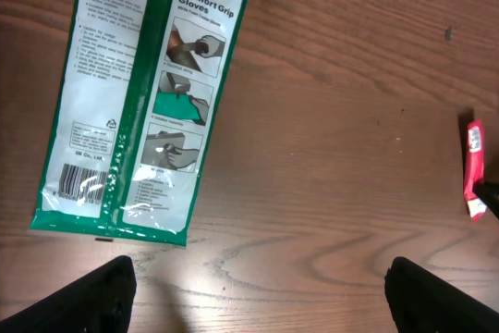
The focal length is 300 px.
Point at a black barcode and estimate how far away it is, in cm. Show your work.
Position in the image: (82, 181)
Endpoints: (78, 200), (85, 168)
Apparent span = √((85 - 78)² + (200 - 168)²) = 33 px
Physical span ≈ 3.0 cm
Depth = focal length · physical span / apparent span = 300 · 3.0 / 33 = 27.3 cm
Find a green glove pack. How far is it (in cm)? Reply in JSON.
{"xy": [150, 46], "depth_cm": 25.9}
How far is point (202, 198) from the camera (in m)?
0.32
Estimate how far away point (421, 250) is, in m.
0.43
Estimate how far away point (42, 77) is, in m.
0.25
